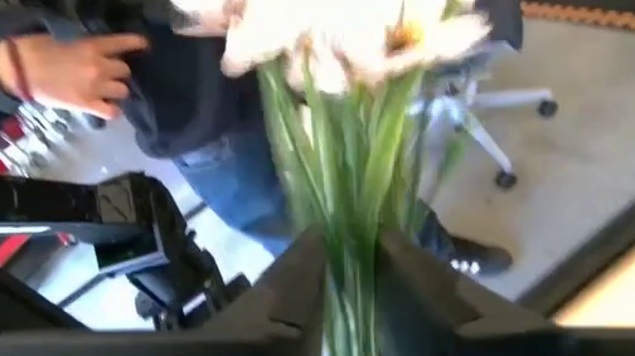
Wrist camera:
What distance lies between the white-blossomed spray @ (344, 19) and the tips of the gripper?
Roughly 57 millimetres.
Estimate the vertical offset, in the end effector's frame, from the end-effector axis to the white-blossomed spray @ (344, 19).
56 millimetres up.
